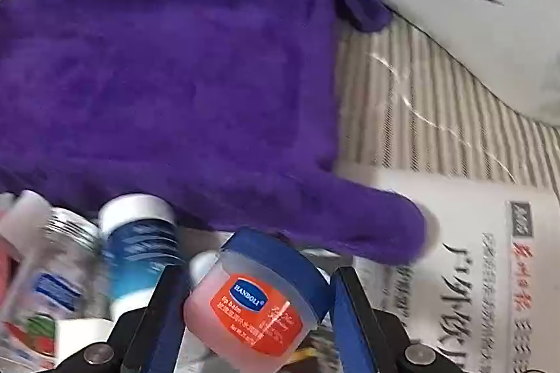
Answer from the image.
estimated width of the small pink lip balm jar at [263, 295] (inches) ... 1.3
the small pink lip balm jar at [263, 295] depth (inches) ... 4.1
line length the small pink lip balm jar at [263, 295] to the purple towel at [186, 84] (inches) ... 7.5
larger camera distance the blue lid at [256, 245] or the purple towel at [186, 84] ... purple towel
